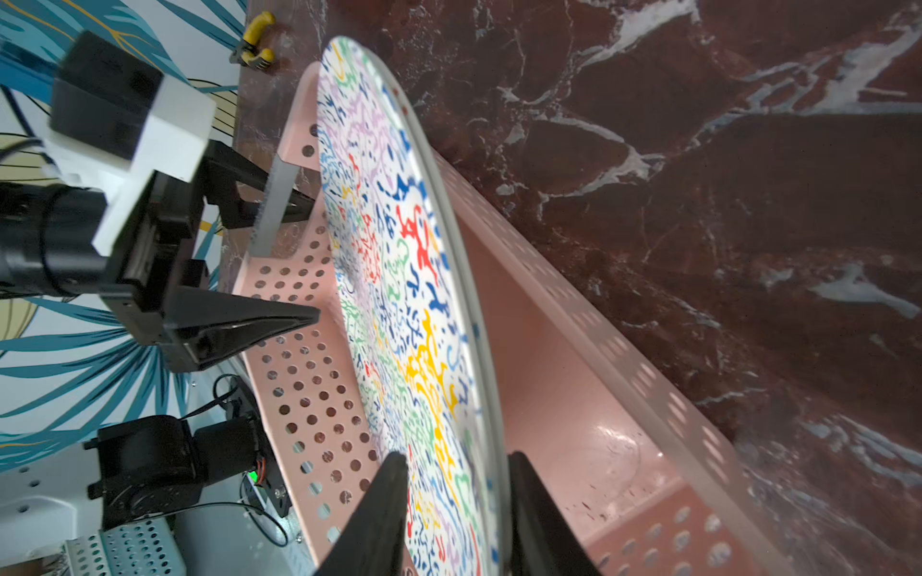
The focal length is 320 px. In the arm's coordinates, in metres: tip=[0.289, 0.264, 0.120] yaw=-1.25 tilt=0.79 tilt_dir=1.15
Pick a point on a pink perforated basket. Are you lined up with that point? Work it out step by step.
Pink perforated basket: pixel (635, 464)
Spot straight below the gripper: (572, 387)
Error right in the picture ≈ 0.031 m
Error up in the picture ≈ -0.031 m
Picture right, in the arm's axes = (cos(yaw), sin(yaw)) = (cos(-1.25), sin(-1.25)) = (0.315, -0.949)
Picture up, in the arm's axes = (-sin(yaw), cos(yaw)) = (0.949, 0.315)
Move = error right × picture right + error up × picture up = 0.031 × (0.315, -0.949) + (-0.031) × (0.949, 0.315) = (-0.020, -0.039) m
New position = tip + move = (0.289, 0.264) + (-0.020, -0.039) = (0.269, 0.225) m
Length of the move = √((-0.020)² + (-0.039)²) = 0.044 m
Lined up (within 0.02 m)? 0.044 ≥ 0.02, so no
